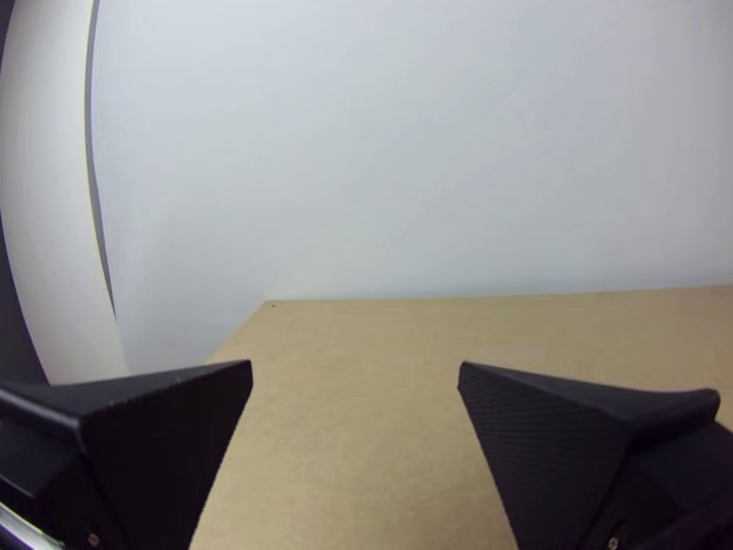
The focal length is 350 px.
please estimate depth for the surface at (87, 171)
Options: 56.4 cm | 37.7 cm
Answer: 56.4 cm
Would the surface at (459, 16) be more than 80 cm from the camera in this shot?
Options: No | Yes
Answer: No
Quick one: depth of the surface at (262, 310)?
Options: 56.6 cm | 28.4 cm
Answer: 56.6 cm
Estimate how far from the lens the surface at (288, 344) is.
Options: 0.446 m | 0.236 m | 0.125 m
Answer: 0.446 m
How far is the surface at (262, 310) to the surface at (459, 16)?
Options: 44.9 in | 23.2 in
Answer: 23.2 in
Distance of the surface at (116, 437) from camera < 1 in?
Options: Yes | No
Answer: No
